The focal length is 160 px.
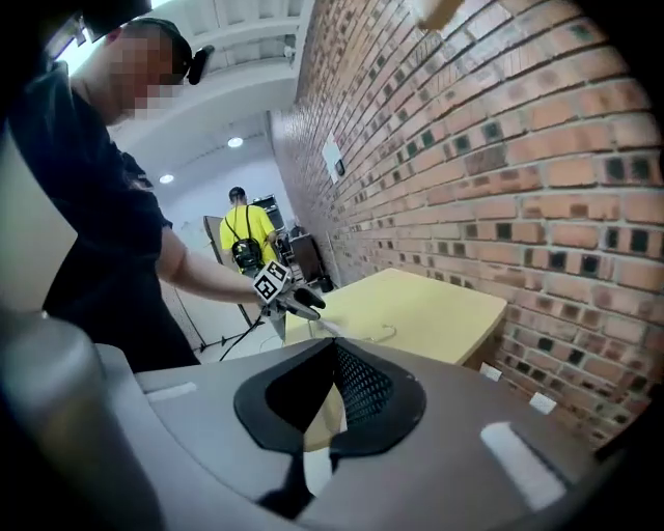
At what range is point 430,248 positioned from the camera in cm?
54.5

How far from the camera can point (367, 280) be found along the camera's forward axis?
78.9 centimetres

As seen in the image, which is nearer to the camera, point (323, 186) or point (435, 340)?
point (435, 340)

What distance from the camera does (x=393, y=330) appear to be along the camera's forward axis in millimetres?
395

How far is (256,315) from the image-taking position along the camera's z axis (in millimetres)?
2349

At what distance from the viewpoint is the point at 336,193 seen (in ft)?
3.964

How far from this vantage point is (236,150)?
168.93 inches

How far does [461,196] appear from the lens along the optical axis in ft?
1.160

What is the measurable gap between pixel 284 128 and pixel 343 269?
2.462 m

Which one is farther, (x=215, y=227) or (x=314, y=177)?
(x=215, y=227)

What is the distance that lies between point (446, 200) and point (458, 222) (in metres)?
0.076

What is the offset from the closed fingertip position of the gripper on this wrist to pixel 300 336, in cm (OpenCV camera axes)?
(-10.9, 19.8, 38.6)

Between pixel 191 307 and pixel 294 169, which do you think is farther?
pixel 294 169

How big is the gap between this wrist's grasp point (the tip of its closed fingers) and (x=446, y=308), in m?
0.448

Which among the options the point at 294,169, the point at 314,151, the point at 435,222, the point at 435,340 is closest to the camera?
the point at 435,340

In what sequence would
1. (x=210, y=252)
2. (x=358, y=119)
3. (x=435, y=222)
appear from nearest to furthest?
(x=435, y=222) → (x=358, y=119) → (x=210, y=252)

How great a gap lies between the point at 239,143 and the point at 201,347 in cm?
616.9

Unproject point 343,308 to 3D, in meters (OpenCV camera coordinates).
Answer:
(0.036, 0.180, 0.593)

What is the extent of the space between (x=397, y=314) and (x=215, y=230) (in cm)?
252.2

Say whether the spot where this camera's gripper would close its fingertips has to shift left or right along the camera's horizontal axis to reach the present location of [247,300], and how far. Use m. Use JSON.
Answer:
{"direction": "left", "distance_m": 0.242}

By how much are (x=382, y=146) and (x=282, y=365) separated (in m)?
0.757

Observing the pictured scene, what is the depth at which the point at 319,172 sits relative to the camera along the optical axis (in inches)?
55.44

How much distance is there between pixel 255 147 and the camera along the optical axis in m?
4.491

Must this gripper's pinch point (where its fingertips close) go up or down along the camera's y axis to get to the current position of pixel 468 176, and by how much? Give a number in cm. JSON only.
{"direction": "up", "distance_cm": 28.1}

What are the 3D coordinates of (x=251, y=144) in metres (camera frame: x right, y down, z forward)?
(-2.979, -4.232, 4.426)

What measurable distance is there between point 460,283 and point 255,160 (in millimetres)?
6407

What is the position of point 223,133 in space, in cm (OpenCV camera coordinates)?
(-356.7, -415.7, 350.8)
